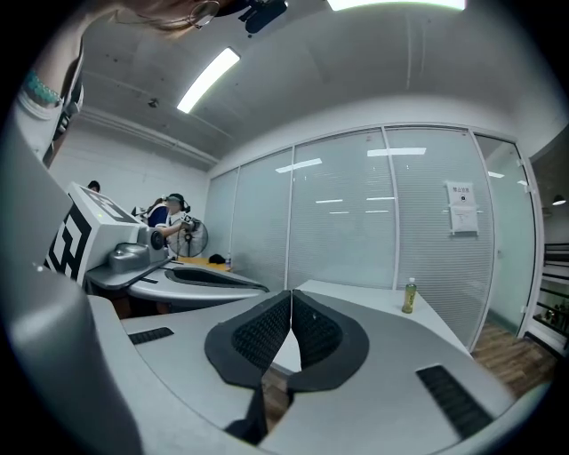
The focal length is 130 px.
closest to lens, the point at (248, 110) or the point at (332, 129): the point at (332, 129)
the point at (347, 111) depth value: 1.30 m
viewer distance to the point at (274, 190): 1.70 m
